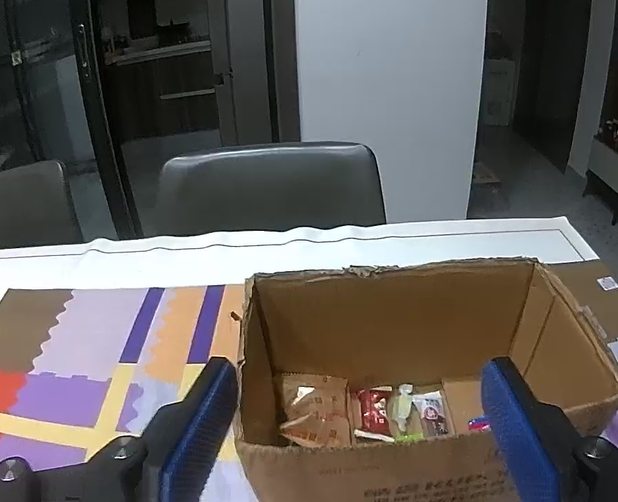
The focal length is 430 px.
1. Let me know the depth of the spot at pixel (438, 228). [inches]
It's roughly 25.3 inches from the lens.
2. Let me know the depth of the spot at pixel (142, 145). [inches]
It's roughly 127.3 inches from the lens.
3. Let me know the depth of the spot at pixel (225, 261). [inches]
It's roughly 24.0 inches from the lens.
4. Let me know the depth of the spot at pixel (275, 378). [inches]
It's roughly 14.5 inches from the lens.
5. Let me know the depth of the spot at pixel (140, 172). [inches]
It's roughly 109.3 inches from the lens.
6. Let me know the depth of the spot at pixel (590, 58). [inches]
It's roughly 77.7 inches from the lens.
